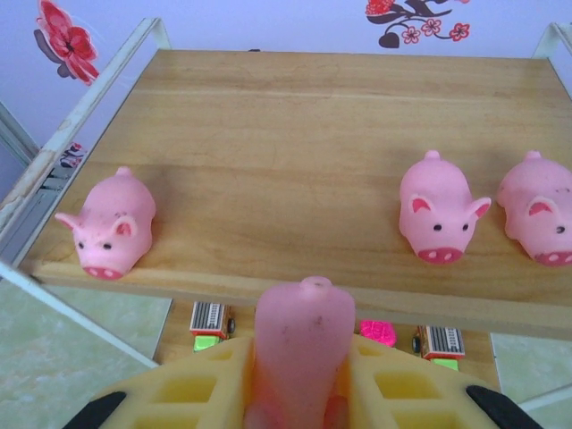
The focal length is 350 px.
Which way sideways should the white frame rail near <19, 198> move so that it sits halfway across the photo horizontally?
a: left
b: right
b

Going by the photo, to move the white frame rail near <19, 198> to where the pink pig toy near <112, 225> is, would you go right or left?
a: right
b: left
a

Is the pink pig toy near <112, 225> narrow enough to fit between fingers with a 0.026m opening?
a: Yes
b: No
b

